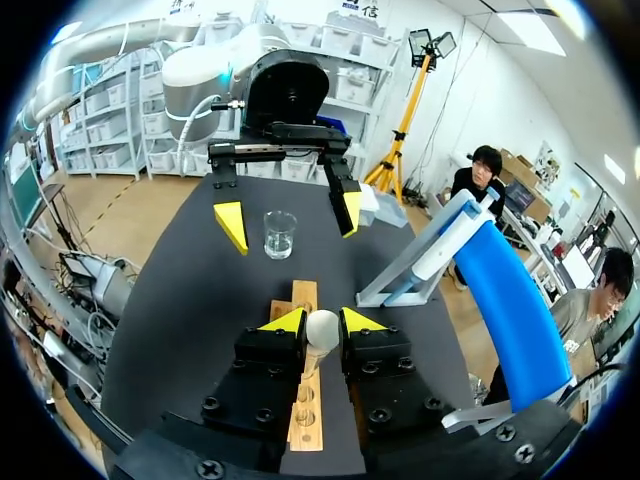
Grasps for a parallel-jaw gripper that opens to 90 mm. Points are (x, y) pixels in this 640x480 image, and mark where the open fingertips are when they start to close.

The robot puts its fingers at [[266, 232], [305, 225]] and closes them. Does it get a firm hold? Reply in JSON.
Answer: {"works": false, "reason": "finger_hits_object"}

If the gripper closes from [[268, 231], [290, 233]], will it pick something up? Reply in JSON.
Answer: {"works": false, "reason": "too_narrow"}

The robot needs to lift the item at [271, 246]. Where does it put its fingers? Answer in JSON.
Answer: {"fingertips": [[258, 231], [299, 234]]}

